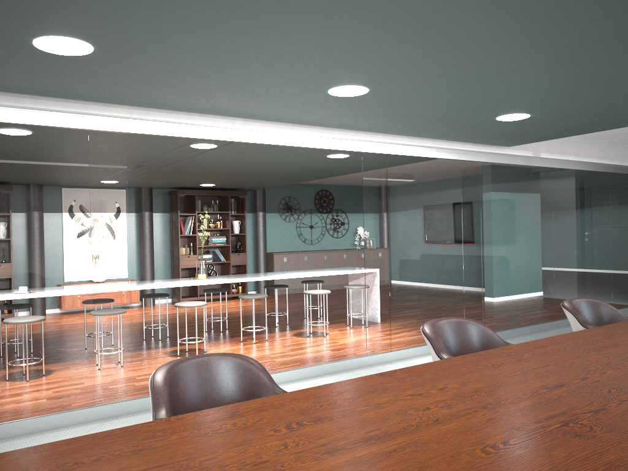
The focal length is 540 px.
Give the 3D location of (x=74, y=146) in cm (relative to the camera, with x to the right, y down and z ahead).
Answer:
(-152, -57, 346)

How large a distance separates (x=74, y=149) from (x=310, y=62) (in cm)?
171

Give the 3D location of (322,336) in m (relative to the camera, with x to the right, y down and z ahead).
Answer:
(0.10, 1.15, 6.20)

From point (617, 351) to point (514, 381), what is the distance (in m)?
0.64

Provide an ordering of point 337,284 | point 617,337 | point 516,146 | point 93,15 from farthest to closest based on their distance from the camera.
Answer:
point 337,284 > point 516,146 > point 617,337 > point 93,15

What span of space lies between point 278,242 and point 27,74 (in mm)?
8289

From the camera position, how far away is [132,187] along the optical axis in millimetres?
9366

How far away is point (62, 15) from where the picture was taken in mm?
2081

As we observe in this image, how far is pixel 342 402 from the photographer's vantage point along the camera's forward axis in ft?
4.93

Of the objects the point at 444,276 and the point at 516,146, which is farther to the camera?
the point at 516,146

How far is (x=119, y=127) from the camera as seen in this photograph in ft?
11.8

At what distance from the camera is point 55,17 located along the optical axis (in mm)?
2102

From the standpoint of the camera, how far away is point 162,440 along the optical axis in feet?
4.11

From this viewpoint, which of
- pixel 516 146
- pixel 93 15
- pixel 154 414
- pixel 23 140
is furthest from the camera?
pixel 516 146

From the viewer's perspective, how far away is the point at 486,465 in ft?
3.53

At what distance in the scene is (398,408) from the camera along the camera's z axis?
56.7 inches

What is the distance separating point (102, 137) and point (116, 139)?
86 mm

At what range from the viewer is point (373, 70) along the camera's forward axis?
2.88 metres

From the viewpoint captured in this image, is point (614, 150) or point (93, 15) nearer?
point (93, 15)

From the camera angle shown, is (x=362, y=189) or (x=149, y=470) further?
(x=362, y=189)

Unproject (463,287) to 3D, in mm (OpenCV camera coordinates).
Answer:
(1500, 527, 5464)

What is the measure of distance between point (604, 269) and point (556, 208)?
4.20 feet

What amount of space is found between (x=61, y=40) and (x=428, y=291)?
385 centimetres
